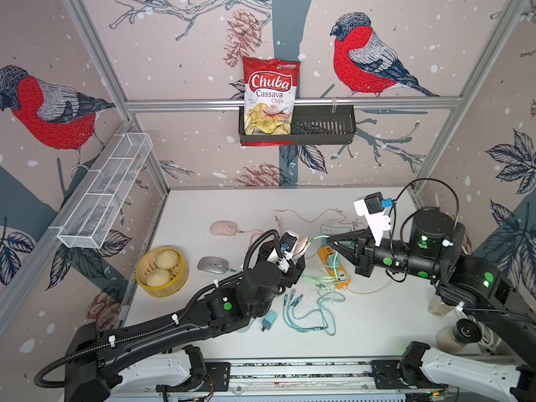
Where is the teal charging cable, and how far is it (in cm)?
(314, 320), 85.1 cm
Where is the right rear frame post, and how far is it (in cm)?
(428, 160), 114.3 cm
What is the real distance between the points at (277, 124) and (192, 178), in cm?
55.6
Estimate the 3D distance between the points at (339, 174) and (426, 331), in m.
0.698
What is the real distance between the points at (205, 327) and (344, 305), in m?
0.541
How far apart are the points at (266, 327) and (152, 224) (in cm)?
69.7
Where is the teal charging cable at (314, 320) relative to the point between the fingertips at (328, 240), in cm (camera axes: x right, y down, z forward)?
1.3, 29.4, 29.3
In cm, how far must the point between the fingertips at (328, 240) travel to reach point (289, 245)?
8.2
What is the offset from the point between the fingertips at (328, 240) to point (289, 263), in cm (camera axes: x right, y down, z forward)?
-8.2, 4.9, -0.3
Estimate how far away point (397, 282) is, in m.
0.528
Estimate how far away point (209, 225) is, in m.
1.101
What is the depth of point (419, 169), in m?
1.203
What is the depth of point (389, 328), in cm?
83.3
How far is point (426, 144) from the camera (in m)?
1.108
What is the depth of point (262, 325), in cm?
82.4
